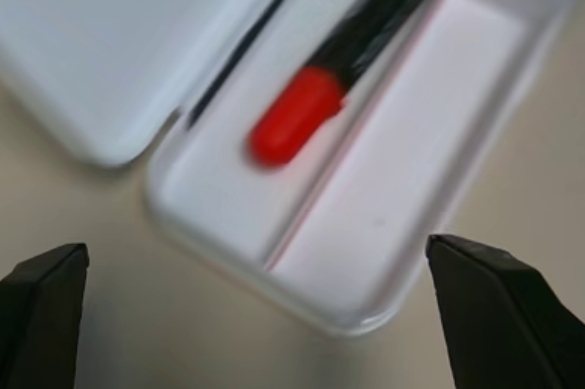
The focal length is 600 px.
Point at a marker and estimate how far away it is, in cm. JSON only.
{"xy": [314, 96], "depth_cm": 18.5}
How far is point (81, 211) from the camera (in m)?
0.186
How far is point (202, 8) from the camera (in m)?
0.185
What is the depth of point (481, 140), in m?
0.193
